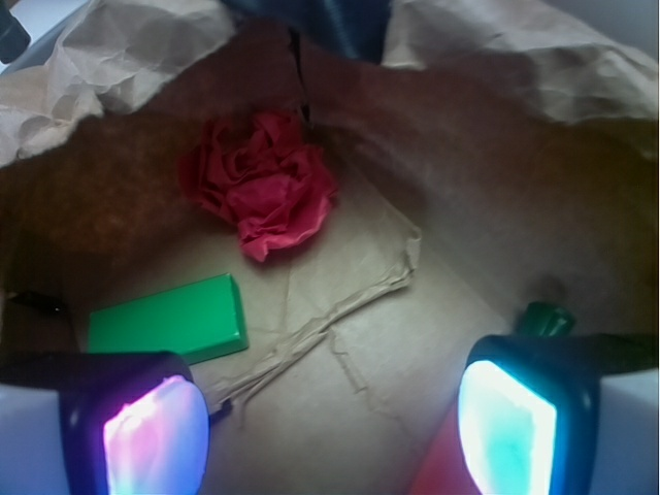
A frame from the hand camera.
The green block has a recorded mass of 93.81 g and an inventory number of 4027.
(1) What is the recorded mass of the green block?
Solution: The recorded mass of the green block is 93.81 g.
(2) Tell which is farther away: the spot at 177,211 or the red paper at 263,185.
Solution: the spot at 177,211
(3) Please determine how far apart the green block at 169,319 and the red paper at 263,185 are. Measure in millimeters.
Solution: about 65 millimeters
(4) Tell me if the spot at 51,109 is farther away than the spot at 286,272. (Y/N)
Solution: N
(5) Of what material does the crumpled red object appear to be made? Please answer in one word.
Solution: Paper
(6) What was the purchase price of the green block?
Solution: The price of the green block cannot be determined from the photo.
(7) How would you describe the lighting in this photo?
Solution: Dim, with bright glowing fingertips
